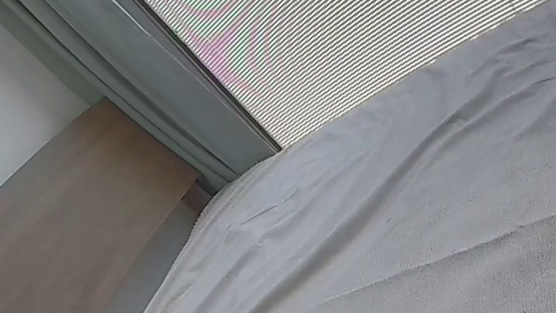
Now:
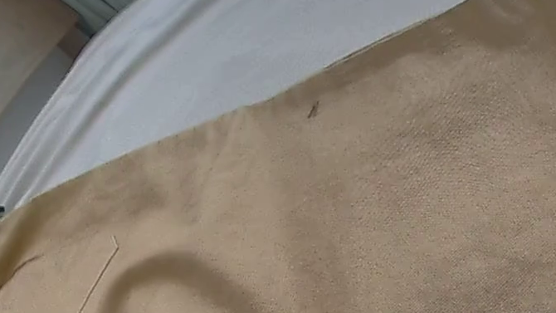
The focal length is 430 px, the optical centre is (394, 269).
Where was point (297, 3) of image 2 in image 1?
out of view
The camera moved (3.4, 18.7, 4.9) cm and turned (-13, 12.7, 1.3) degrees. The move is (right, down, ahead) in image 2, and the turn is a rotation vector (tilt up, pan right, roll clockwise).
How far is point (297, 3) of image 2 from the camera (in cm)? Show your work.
Same point in image 1: out of view, so can't triangulate
Depth ≈ 30.6 cm
